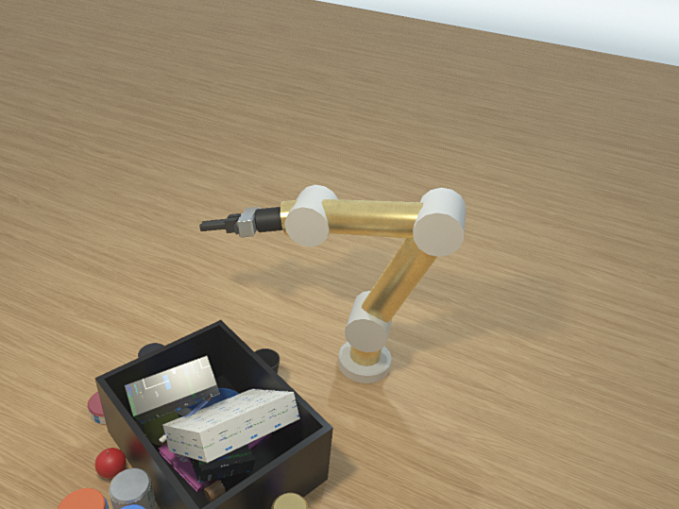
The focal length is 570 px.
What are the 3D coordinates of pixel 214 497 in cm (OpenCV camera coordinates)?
(-24.8, 48.2, 112.7)

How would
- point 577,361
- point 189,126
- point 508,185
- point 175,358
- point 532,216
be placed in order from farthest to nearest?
point 189,126 → point 508,185 → point 532,216 → point 577,361 → point 175,358

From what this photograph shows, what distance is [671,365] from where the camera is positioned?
62.04 inches

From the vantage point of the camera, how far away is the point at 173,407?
1.16 metres

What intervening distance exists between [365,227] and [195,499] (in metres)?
0.66

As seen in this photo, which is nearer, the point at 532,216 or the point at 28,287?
the point at 28,287

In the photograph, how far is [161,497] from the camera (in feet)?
3.53

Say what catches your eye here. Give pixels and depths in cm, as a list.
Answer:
- box (172,390): 112.8 cm

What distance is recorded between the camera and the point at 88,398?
133.5 centimetres

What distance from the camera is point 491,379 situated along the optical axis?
148.2 centimetres

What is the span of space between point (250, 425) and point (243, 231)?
1.437 feet

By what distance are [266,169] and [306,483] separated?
149.8cm

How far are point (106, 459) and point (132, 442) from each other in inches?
3.64

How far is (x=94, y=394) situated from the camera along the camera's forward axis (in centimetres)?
130.2

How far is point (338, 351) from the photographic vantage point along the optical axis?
152.4cm

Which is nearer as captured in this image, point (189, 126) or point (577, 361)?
point (577, 361)

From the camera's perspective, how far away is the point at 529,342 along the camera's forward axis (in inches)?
63.49

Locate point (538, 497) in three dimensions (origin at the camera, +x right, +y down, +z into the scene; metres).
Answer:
(0.425, 0.518, 1.206)
